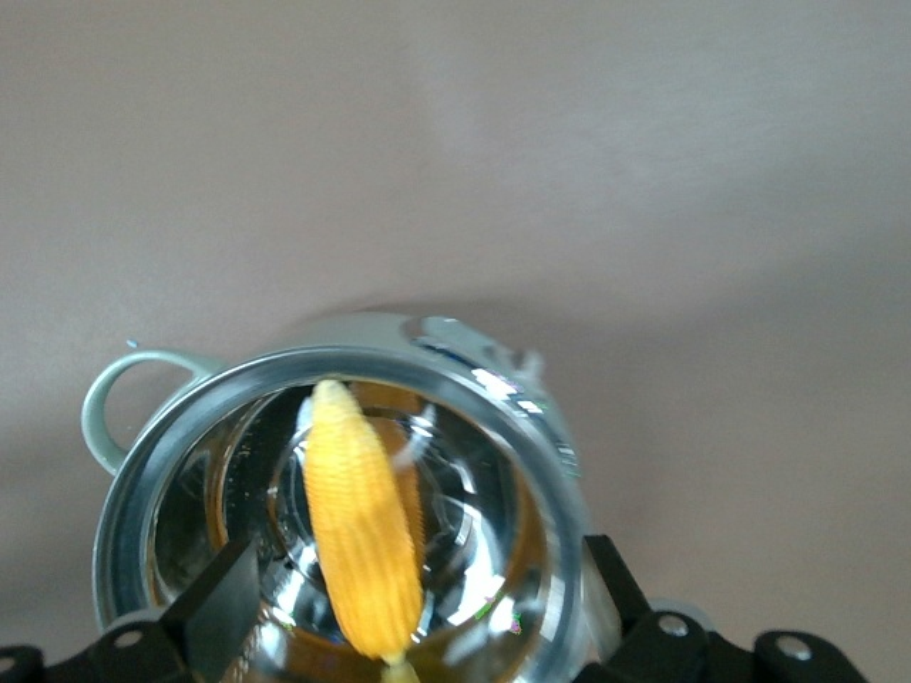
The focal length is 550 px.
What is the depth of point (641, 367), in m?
0.376
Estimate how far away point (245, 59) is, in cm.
35.0
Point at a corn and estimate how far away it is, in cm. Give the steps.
Pixel: (365, 548)
Edge pixels: (314, 536), (404, 514)
Apparent span = √((404 − 314)² + (536 − 514)²) = 93 px
Actual span ≈ 4.4 cm
Depth = focal length × actual span / apparent span = 550 × 4.4 / 93 = 26.0 cm
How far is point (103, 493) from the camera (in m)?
0.392
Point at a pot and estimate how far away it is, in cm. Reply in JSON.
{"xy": [207, 477], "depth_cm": 29.7}
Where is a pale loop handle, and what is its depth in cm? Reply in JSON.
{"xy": [108, 454], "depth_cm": 25.8}
